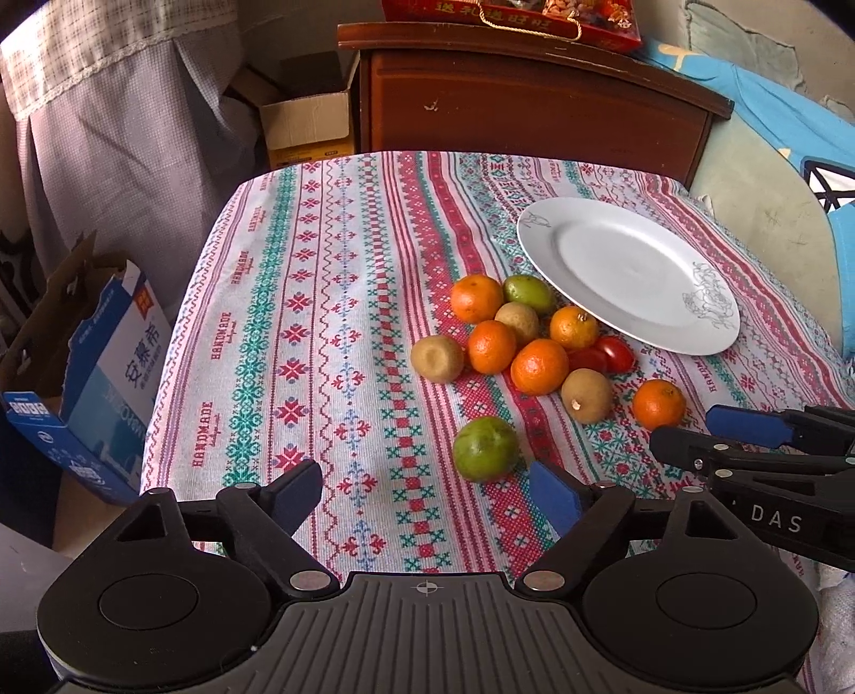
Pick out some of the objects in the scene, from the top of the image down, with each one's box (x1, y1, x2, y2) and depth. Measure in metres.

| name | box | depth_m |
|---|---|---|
| brown wooden cabinet | [338, 22, 733, 186] | 0.338 |
| brown cardboard box | [231, 56, 358, 169] | 0.458 |
| white oval plate | [517, 198, 740, 356] | 0.286 |
| green round fruit | [503, 275, 555, 316] | 0.241 |
| brown kiwi | [495, 302, 540, 350] | 0.224 |
| red tomato | [592, 335, 636, 374] | 0.222 |
| brown kiwi | [410, 335, 464, 383] | 0.204 |
| red tomato | [568, 348, 608, 374] | 0.217 |
| brown kiwi | [561, 368, 613, 424] | 0.191 |
| green round fruit | [453, 416, 520, 483] | 0.163 |

